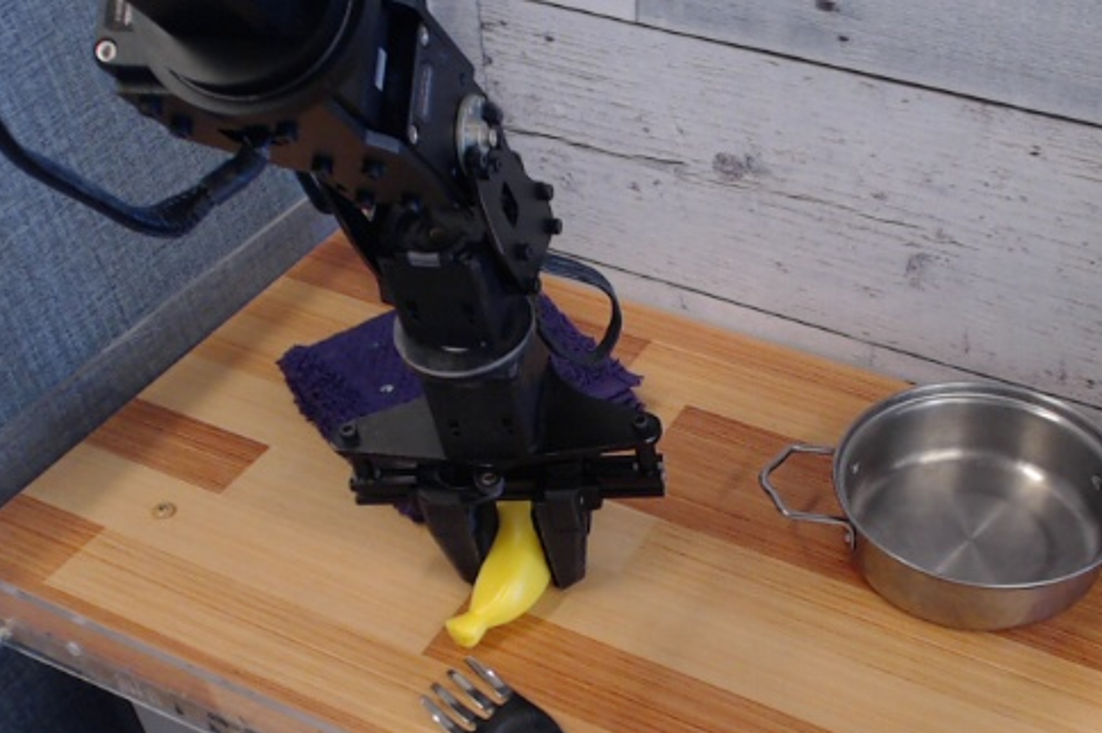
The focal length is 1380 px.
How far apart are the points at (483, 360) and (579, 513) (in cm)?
7.1
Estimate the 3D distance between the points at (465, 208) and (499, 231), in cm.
2.2
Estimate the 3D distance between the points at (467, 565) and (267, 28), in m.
0.23
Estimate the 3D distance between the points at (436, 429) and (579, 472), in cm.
4.7
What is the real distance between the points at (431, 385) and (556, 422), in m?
0.04
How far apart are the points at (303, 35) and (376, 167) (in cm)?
6.2
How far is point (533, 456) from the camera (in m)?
0.42
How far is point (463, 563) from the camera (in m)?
0.46
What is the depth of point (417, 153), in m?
0.31
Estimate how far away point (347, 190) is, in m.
0.34
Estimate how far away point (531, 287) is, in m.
0.38
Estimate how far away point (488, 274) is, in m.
0.37
